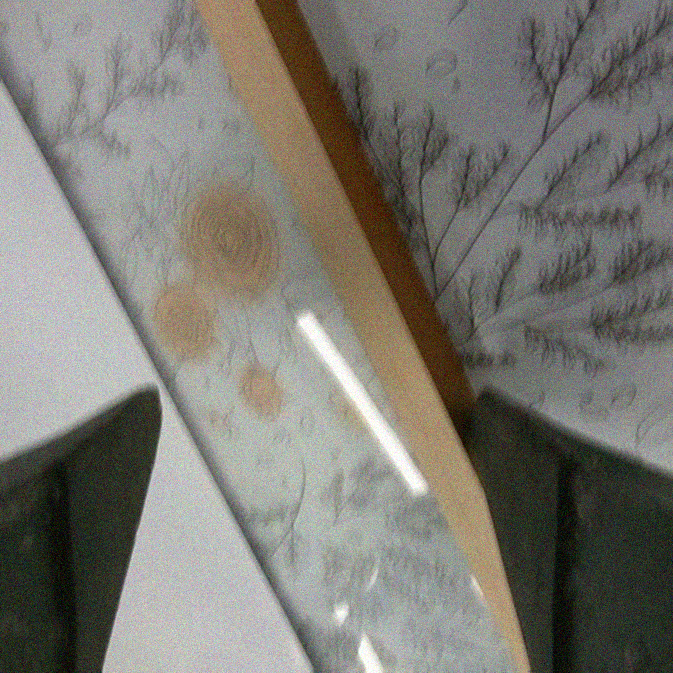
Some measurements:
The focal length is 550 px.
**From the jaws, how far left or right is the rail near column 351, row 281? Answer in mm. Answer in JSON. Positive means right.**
{"right_mm": 10}

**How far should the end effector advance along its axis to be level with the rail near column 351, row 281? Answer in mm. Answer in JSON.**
{"estimate_mm": 18}

